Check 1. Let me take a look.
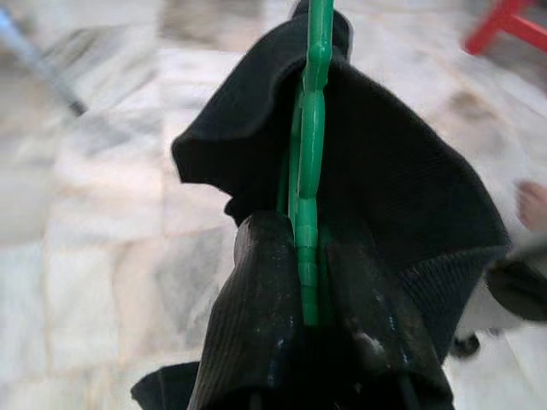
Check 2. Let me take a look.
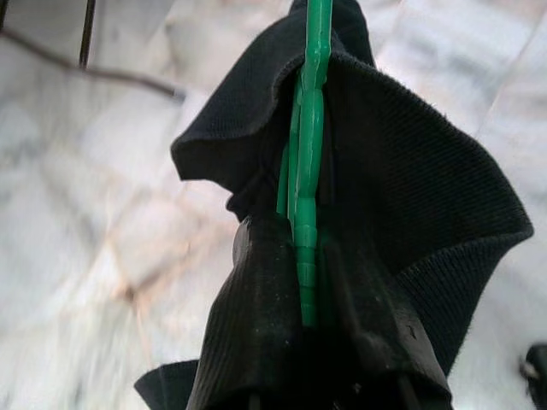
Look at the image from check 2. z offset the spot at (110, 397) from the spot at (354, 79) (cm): 59
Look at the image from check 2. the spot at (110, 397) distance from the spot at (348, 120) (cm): 79
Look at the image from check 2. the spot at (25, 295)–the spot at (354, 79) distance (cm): 95
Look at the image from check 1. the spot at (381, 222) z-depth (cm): 10
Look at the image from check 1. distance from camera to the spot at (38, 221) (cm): 81
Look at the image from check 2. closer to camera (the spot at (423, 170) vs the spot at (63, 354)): spot at (423, 170)
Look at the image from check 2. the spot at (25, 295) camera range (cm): 78
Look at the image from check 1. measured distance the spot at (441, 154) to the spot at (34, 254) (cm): 92
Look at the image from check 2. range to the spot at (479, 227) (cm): 8
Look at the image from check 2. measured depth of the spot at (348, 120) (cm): 10
